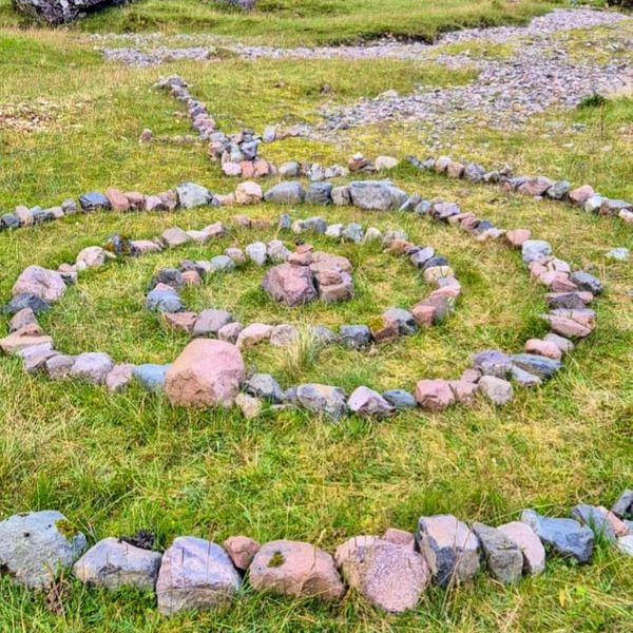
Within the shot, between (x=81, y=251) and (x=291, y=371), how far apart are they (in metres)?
3.38

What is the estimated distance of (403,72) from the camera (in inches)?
691

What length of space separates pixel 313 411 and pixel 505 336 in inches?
86.3

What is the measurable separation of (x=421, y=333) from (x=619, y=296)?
215cm

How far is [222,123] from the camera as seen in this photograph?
1330cm

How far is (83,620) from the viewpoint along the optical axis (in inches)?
134

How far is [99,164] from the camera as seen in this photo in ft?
35.8

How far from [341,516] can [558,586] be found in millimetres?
1268

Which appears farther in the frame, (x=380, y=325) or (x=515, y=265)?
(x=515, y=265)

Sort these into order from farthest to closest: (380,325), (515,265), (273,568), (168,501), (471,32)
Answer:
1. (471,32)
2. (515,265)
3. (380,325)
4. (168,501)
5. (273,568)

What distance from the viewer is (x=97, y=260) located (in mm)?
7504

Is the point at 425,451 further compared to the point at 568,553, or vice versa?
the point at 425,451

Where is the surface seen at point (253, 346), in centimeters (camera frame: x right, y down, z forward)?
(-55, 26, 604)

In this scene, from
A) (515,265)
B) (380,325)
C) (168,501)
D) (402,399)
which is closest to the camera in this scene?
(168,501)

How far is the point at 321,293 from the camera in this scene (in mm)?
6824

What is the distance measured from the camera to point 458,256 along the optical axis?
308 inches

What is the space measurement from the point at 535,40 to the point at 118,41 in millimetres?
15439

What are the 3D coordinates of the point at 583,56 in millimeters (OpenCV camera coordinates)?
(7417, -7213, 19125)

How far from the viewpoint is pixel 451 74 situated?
17281 mm

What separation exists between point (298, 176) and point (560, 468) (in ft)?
22.9

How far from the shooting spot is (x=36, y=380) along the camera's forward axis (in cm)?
538

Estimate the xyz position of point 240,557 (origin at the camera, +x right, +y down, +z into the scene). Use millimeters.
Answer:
(-409, 1289, 3688)

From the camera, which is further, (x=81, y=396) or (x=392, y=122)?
(x=392, y=122)
